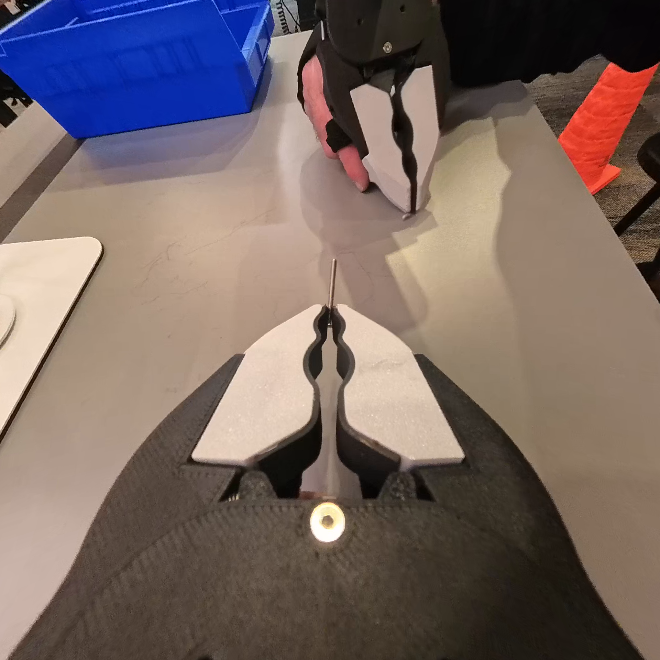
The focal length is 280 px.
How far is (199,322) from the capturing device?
0.214 metres

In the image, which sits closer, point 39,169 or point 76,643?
point 76,643

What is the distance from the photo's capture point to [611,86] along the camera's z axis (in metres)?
0.947

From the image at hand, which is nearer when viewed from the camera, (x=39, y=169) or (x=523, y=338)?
(x=523, y=338)

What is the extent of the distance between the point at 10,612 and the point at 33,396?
0.411 ft

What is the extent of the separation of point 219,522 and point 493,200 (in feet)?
0.911

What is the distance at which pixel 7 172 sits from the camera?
380 millimetres

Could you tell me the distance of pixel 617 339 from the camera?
16.4 centimetres

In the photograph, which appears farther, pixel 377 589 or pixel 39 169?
pixel 39 169

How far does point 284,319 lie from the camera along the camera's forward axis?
0.205m

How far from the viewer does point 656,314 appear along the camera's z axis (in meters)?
0.168

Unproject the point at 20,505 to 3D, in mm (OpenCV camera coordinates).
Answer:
(-187, 106, 167)

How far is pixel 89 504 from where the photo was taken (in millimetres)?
162

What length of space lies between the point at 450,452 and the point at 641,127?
2.241 m

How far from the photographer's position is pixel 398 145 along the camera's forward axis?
0.207 metres

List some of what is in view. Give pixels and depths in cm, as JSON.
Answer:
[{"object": "blue bin", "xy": [135, 64], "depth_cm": 31.5}, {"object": "grey table", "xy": [178, 221], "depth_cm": 27.7}, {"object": "thin metal screw", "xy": [332, 282], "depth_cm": 20.9}, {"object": "white board", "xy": [43, 293], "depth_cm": 24.9}, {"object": "orange cone", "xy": [603, 118], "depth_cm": 100.3}]

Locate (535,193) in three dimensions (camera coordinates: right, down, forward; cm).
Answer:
(16.9, -11.3, 22.8)

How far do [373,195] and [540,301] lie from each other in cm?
16.1
